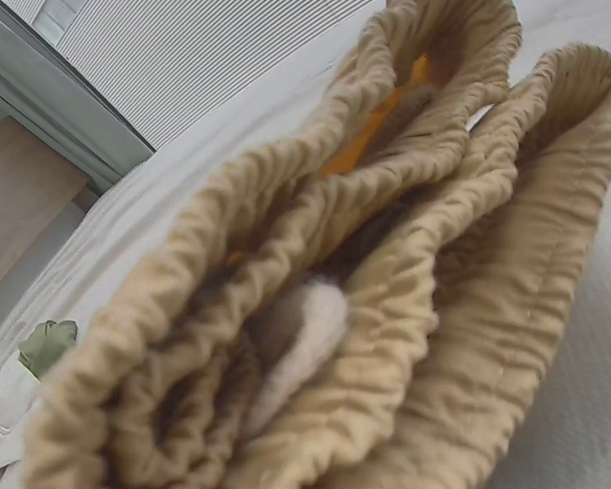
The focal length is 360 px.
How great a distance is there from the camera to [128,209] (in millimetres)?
626

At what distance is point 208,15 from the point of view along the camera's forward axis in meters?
0.911

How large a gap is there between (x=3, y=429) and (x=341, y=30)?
0.836 metres

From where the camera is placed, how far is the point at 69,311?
15.75 inches

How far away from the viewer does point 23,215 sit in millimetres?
878

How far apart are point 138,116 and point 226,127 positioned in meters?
0.668

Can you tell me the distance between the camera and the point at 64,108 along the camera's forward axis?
95.4 cm

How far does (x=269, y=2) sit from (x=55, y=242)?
0.961 metres

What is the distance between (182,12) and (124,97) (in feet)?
1.116

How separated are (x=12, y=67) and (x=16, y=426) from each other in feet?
3.746

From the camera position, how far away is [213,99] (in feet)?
3.450

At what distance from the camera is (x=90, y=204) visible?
3.747 feet

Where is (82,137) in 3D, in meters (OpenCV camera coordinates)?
(-0.702, -0.384, 1.027)

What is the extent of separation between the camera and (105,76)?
1.019 metres

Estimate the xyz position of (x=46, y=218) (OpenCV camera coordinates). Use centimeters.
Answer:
(-79.6, -11.3, 94.5)

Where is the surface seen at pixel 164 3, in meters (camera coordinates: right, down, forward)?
(-0.340, -0.694, 0.888)

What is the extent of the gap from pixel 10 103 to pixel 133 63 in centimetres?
43.8

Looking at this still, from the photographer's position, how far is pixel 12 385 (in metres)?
0.236
